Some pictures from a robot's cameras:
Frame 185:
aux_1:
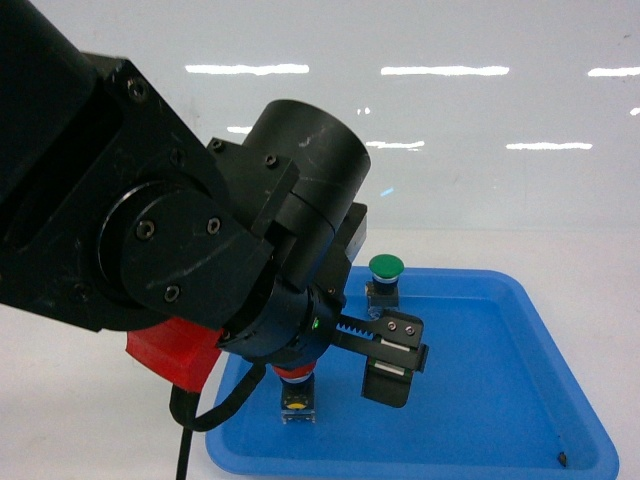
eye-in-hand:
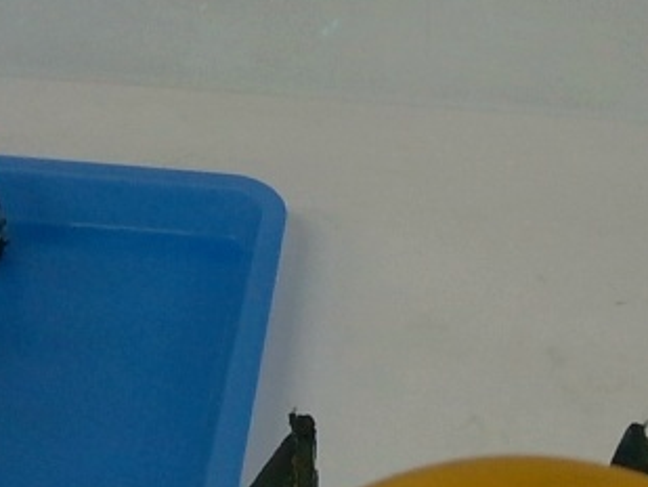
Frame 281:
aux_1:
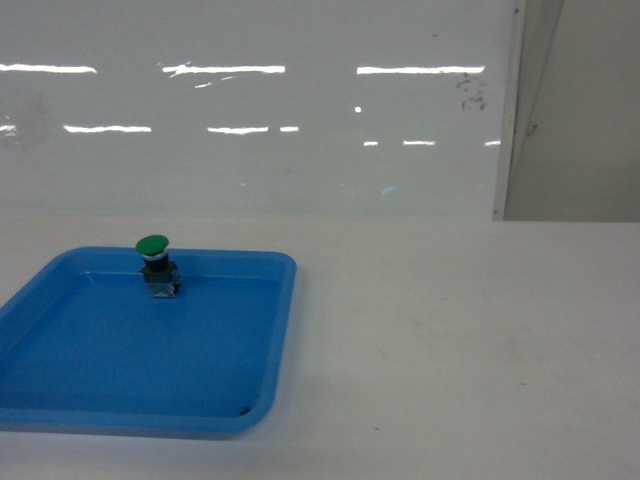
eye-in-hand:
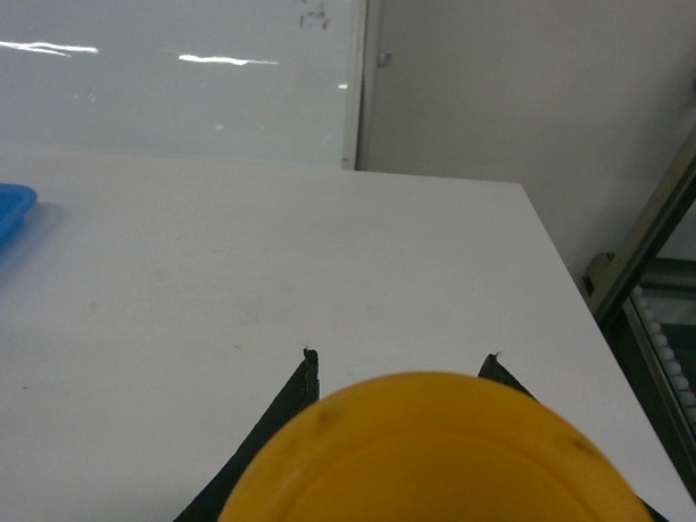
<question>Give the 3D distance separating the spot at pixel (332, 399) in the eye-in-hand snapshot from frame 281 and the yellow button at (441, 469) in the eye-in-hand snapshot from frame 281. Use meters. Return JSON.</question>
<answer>{"value_m": 0.023}</answer>
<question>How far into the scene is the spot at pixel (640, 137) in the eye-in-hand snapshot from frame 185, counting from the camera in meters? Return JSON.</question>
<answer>{"value_m": 0.616}</answer>
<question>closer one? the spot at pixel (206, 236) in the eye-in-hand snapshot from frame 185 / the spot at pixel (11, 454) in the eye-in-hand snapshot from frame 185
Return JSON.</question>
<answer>{"value": "spot at pixel (11, 454) in the eye-in-hand snapshot from frame 185"}</answer>
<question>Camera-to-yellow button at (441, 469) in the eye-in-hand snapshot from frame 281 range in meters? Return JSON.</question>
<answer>{"value_m": 0.066}</answer>
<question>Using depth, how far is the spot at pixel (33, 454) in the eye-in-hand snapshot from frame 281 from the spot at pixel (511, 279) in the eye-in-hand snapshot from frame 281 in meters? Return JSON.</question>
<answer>{"value_m": 0.462}</answer>
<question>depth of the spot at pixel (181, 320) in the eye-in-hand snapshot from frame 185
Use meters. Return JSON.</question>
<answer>{"value_m": 0.440}</answer>
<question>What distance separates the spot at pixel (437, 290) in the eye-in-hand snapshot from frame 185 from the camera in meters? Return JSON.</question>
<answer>{"value_m": 0.470}</answer>
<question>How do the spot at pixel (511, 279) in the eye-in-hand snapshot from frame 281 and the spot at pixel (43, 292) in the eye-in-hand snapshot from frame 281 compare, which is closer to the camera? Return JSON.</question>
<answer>{"value": "spot at pixel (43, 292) in the eye-in-hand snapshot from frame 281"}</answer>
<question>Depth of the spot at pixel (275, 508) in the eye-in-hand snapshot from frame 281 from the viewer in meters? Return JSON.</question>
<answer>{"value_m": 0.061}</answer>
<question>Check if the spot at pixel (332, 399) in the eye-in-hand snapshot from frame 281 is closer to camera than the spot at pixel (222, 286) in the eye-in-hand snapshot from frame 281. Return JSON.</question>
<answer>{"value": true}</answer>
